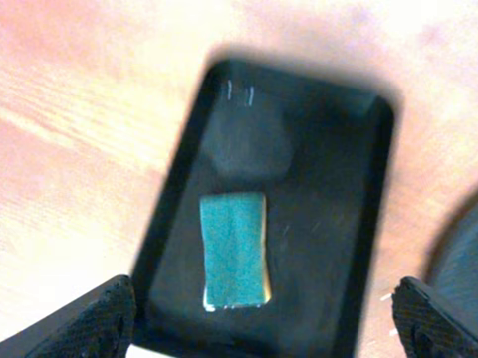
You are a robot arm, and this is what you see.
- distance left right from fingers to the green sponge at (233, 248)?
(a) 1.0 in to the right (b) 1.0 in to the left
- b
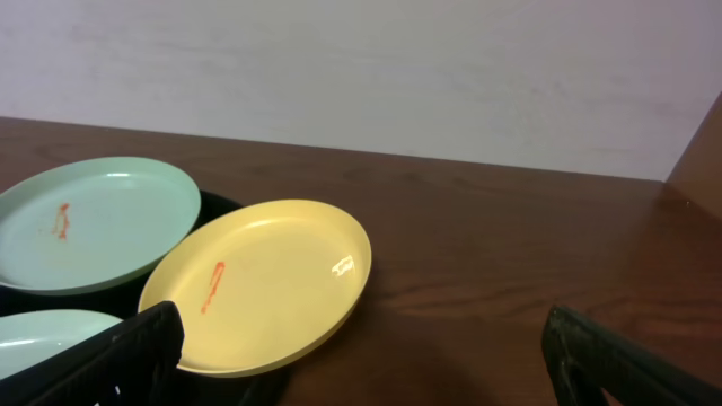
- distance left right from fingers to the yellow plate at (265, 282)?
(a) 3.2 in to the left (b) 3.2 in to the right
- a
